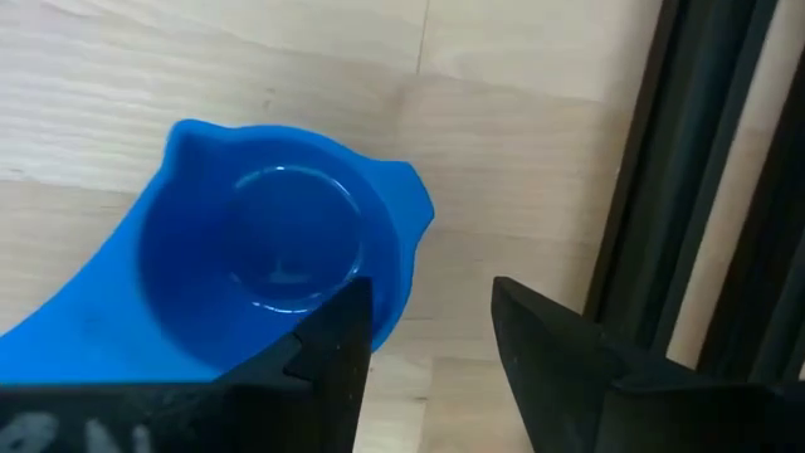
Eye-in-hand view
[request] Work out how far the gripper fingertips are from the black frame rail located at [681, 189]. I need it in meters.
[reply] That's about 0.086 m.
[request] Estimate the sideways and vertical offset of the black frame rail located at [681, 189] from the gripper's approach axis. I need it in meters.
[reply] To center the black frame rail located at [681, 189] on the tool axis, the gripper moves 0.079 m to the right and 0.021 m up.
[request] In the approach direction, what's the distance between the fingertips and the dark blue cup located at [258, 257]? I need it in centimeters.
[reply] The dark blue cup located at [258, 257] is 1.6 cm ahead.
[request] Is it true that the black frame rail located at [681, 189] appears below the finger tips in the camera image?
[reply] No.
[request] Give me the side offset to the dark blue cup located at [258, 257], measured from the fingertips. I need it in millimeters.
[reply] Approximately 54 mm to the left.
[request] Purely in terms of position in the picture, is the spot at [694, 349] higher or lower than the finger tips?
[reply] The spot at [694, 349] is lower in the picture.
